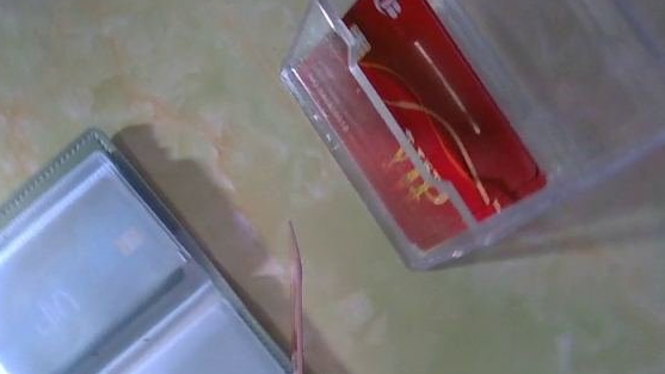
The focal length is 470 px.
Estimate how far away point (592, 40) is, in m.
0.19
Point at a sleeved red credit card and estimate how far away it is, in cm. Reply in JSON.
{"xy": [463, 138], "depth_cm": 15.6}
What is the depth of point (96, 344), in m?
0.19
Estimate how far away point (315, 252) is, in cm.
19.9
